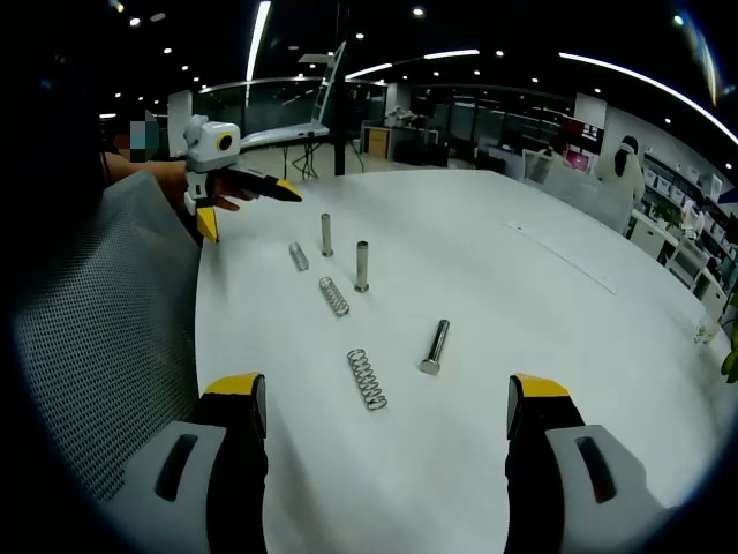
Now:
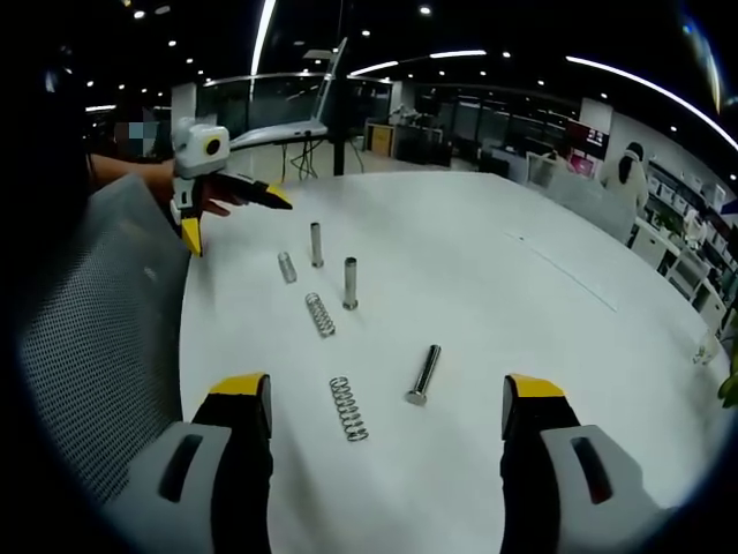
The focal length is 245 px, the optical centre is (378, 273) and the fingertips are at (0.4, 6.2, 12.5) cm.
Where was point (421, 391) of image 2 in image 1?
[434, 360]
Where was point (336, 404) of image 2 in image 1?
[354, 376]
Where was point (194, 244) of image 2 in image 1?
[210, 230]
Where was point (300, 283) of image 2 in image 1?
[312, 270]
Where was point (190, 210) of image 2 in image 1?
[205, 200]
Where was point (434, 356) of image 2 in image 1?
[444, 330]
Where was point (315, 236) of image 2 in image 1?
[325, 226]
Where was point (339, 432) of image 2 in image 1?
[358, 401]
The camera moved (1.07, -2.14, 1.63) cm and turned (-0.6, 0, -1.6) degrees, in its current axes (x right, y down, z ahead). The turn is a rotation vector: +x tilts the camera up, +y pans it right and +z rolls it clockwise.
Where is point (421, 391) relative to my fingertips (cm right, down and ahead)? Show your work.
In image 1: (434, 360)
Lens distortion: too large to triangulate
Depth by eye: about 17.6 cm
Right of the camera: about 3.4 cm
Down from the camera: about 9.4 cm
Offset = (right, down, depth) - fingertips = (3.4, 9.4, 17.6) - (0.4, 6.2, 12.5) = (3.0, 3.2, 5.1) cm
Would the fingertips close on that exact spot? no
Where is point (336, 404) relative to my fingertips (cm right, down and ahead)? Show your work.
In image 1: (354, 376)
Lens distortion: too large to triangulate
Depth by eye: about 16.9 cm
Right of the camera: about -3.3 cm
Down from the camera: about 10.2 cm
Offset = (right, down, depth) - fingertips = (-3.3, 10.2, 16.9) - (0.4, 6.2, 12.5) = (-3.7, 4.0, 4.4) cm
Would the fingertips close on that exact spot? no
